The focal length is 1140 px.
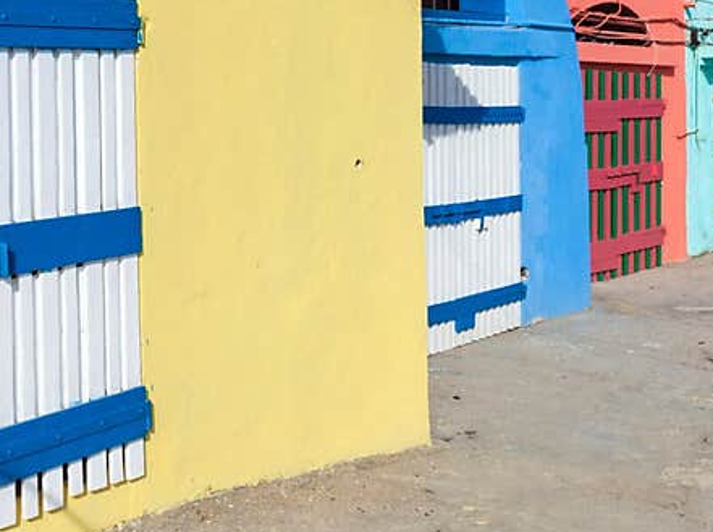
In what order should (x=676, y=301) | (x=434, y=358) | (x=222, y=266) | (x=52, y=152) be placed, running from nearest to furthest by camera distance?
(x=52, y=152), (x=222, y=266), (x=434, y=358), (x=676, y=301)

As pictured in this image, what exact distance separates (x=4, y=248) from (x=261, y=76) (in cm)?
170

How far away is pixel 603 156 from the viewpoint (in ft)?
41.3

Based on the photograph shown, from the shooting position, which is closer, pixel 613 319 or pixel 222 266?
pixel 222 266

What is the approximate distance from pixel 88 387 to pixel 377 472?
6.64 ft

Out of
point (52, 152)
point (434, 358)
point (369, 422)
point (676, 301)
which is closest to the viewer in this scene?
point (52, 152)

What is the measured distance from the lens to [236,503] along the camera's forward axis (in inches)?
213

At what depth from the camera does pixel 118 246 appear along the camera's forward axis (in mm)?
4820

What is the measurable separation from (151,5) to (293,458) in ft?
8.01

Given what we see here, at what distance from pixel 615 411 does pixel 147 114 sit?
414 centimetres

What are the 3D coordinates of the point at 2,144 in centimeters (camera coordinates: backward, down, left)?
(-432, -47, 138)

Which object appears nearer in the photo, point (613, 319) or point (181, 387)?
point (181, 387)

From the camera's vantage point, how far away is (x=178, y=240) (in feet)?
16.8

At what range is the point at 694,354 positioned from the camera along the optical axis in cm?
932

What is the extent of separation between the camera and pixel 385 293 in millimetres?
6523

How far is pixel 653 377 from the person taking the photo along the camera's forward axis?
860 centimetres

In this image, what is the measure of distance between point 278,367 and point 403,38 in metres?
2.05

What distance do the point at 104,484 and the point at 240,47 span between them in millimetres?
2091

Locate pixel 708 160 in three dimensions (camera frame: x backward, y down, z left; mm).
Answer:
(-14888, -1368, -4532)

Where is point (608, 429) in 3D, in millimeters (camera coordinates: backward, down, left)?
(-7281, 1003, -1558)

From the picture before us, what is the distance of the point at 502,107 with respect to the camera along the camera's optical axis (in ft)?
33.5

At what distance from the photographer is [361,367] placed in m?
6.38

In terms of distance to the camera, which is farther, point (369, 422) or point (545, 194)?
point (545, 194)
